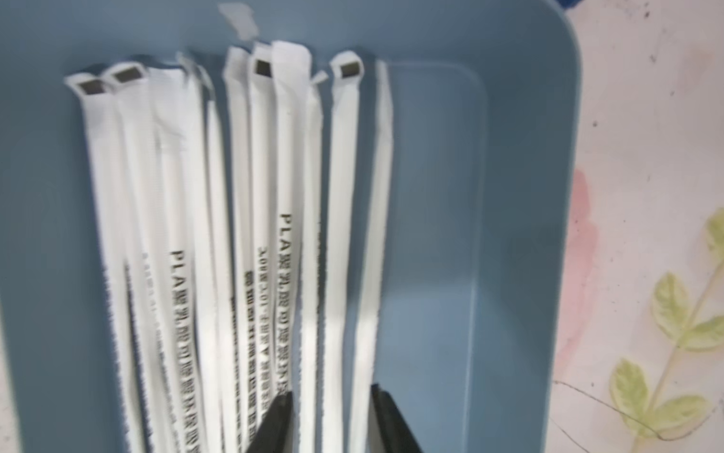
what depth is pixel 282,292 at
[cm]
13.7 cm
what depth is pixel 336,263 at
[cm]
14.0 cm
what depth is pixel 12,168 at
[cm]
9.4 cm
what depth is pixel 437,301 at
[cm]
15.5 cm
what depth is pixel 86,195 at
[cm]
12.0 cm
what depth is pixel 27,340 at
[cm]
9.9 cm
